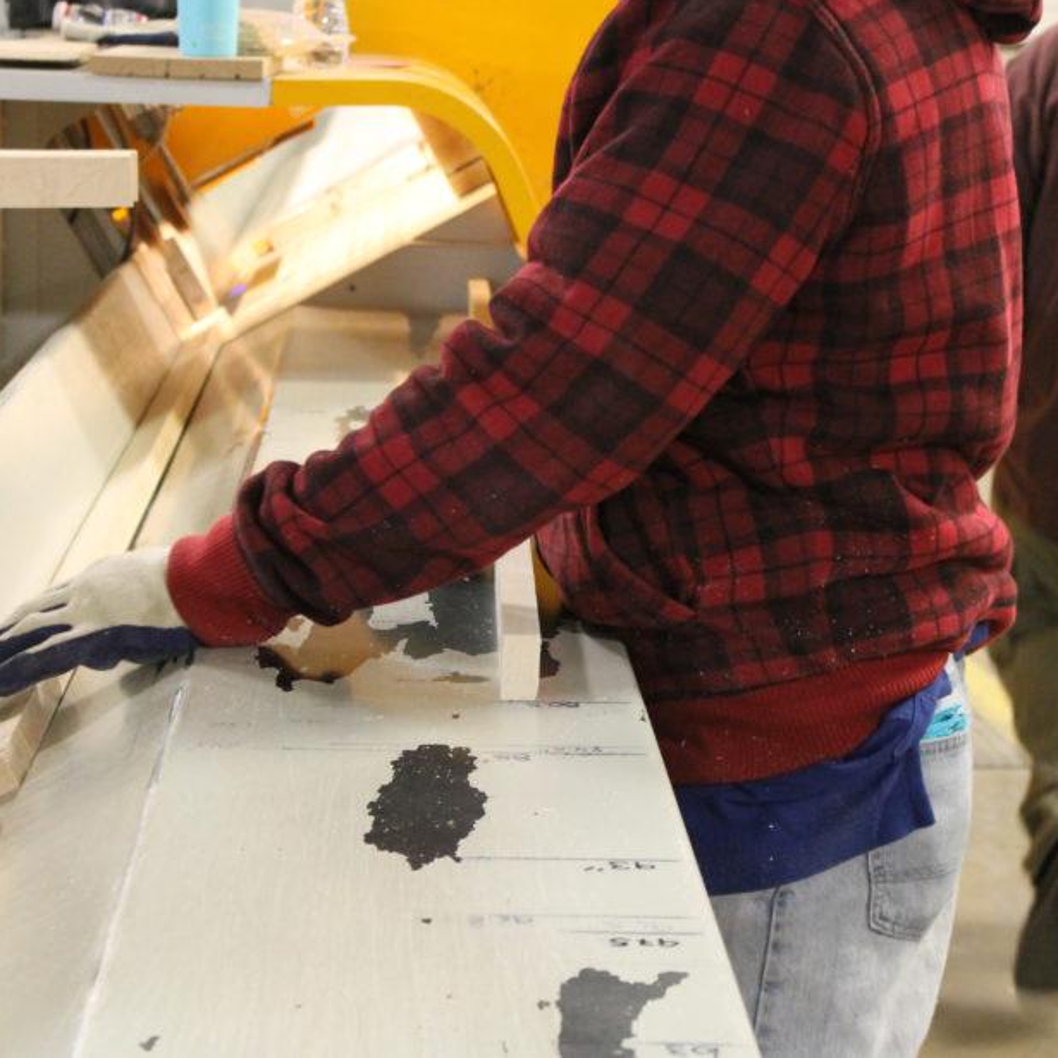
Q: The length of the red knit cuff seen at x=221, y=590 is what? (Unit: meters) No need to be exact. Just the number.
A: 0.1
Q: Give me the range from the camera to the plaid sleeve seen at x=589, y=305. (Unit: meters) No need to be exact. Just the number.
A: 1.6
